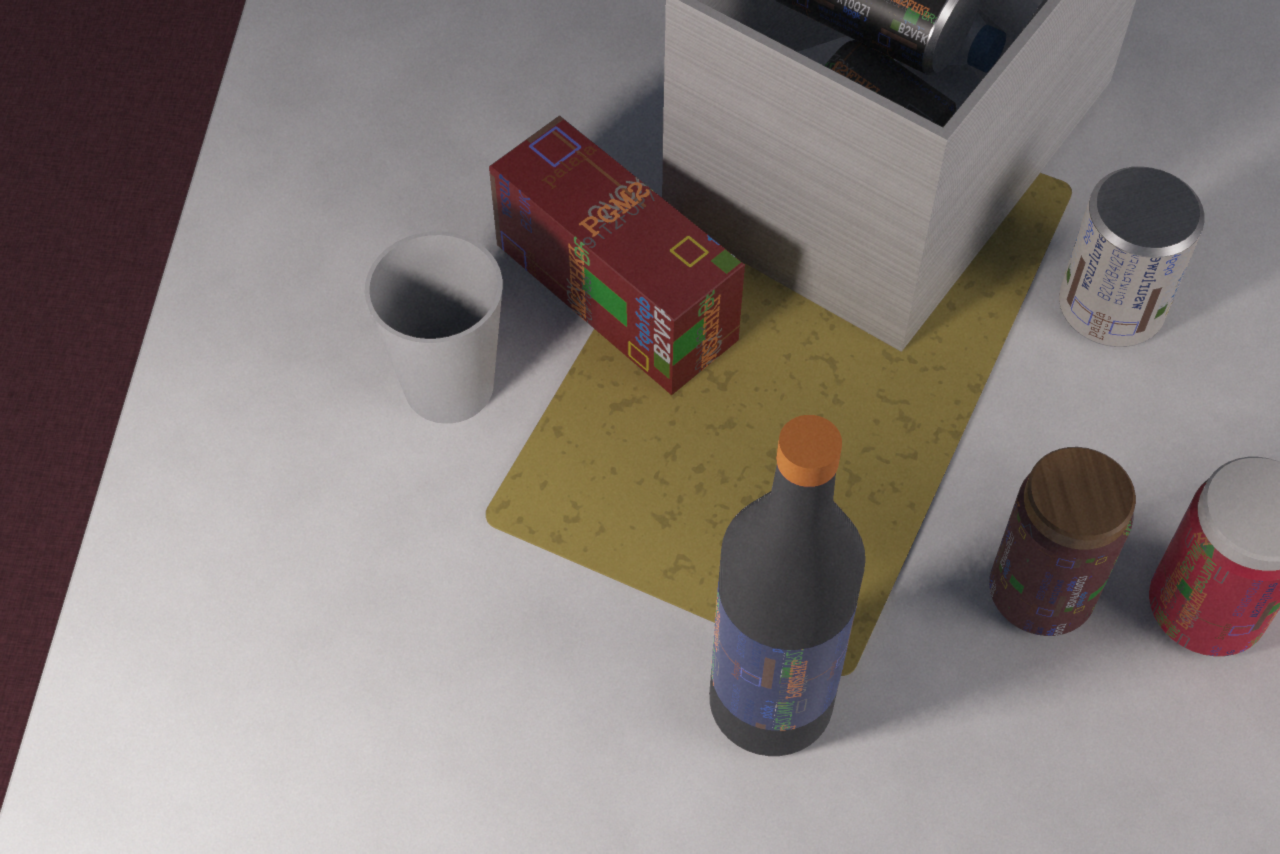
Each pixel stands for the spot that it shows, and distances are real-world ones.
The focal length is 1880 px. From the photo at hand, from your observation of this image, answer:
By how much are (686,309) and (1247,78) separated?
51.8cm

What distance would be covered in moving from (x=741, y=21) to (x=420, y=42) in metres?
0.29

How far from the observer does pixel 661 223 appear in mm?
1230

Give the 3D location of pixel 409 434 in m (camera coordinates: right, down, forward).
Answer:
(-0.153, 0.005, 1.251)

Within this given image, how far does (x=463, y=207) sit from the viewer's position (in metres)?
1.35

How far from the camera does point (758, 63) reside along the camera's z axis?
3.777 ft

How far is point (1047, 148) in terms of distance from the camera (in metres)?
1.34

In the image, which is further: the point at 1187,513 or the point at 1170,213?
the point at 1170,213

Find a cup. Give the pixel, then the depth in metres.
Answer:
(436,306), 1.247 metres

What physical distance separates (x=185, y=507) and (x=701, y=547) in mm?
335

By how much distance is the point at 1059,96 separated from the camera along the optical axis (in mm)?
1290

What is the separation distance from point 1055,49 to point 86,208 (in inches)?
53.92

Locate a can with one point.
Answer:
[1130, 255]

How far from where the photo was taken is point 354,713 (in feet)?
3.76

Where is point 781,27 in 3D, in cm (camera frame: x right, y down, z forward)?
(10.0, -28.3, 133.3)

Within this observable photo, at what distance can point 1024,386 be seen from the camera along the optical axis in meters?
1.27

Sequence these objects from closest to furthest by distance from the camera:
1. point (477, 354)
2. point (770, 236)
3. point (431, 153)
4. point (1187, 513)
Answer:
1. point (1187, 513)
2. point (477, 354)
3. point (770, 236)
4. point (431, 153)

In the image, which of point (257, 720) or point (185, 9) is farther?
point (185, 9)

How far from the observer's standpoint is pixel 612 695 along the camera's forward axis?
3.781 feet
